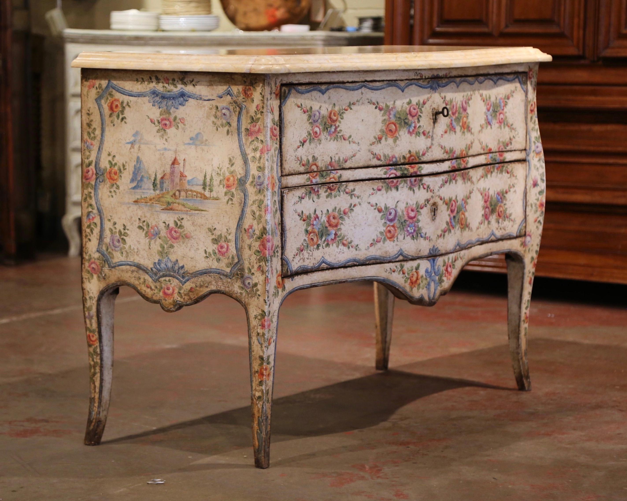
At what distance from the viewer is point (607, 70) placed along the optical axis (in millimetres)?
6484

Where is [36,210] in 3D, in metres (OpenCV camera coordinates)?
(-1.49, -0.21, 9.18)

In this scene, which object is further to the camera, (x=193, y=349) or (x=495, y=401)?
(x=193, y=349)

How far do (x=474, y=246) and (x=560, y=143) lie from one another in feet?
7.71

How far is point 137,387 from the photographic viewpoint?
16.2 feet

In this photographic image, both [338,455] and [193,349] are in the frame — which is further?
[193,349]

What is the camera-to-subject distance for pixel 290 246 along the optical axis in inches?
145

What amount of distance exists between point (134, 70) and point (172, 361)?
1832 mm

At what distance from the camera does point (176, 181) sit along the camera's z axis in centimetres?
373

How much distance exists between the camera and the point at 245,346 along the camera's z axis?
5.73 metres

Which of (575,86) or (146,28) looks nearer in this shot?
(575,86)

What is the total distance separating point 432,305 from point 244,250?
0.82 metres

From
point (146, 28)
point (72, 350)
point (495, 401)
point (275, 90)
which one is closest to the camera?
point (275, 90)

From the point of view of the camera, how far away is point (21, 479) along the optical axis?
374 cm

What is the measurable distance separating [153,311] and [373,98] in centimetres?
287

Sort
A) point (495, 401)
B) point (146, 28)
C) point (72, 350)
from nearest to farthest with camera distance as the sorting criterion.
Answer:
point (495, 401), point (72, 350), point (146, 28)

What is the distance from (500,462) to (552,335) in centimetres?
212

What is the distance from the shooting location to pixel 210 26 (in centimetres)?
814

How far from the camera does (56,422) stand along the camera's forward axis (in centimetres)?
442

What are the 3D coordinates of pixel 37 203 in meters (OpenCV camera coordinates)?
(-1.50, -0.26, 9.32)

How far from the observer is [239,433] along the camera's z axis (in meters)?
4.27

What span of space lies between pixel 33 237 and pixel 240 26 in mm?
1445

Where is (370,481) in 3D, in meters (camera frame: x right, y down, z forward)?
(0.12, 0.50, 3.74)
